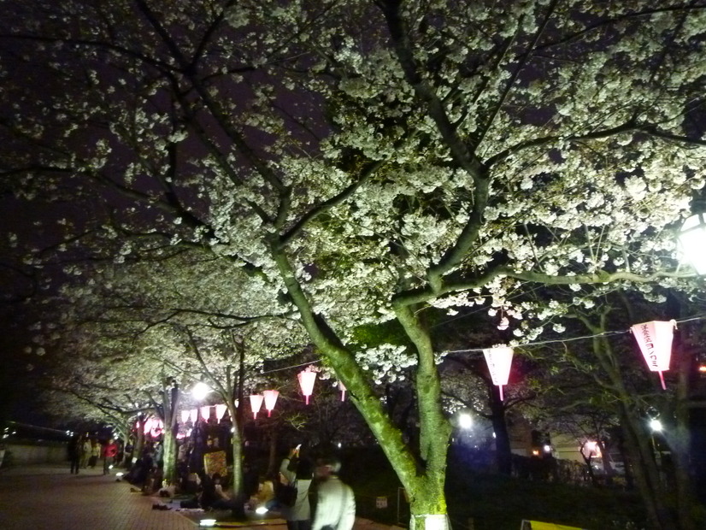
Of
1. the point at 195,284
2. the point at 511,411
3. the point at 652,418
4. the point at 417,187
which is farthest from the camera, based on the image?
the point at 511,411

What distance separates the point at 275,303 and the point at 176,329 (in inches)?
160

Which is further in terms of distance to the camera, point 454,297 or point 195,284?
point 195,284

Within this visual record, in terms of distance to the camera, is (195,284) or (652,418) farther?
(652,418)

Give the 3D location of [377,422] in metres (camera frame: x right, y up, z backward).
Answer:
(0.35, -2.28, -7.52)

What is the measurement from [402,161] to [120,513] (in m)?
11.6

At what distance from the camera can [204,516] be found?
1312 cm

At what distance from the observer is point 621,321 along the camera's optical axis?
1603cm

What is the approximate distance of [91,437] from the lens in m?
47.0

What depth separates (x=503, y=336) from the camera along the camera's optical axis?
22109 mm

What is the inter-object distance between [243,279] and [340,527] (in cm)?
1051

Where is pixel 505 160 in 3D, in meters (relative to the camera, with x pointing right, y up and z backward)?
(2.50, 1.72, -8.54)

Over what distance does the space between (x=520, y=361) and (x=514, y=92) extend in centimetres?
1754

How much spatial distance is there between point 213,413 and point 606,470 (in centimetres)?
2322

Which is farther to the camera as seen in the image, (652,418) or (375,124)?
(652,418)

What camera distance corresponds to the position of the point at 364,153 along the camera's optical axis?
8.09 meters

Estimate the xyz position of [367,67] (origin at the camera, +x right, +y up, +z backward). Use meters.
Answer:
(0.22, 2.91, -7.66)

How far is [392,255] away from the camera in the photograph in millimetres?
10312

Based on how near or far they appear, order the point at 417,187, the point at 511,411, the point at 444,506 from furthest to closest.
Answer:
the point at 511,411 > the point at 417,187 > the point at 444,506

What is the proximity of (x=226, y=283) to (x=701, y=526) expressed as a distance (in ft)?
46.0

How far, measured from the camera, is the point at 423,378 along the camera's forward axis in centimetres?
817

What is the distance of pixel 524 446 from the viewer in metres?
41.6

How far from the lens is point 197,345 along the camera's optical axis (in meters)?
18.8
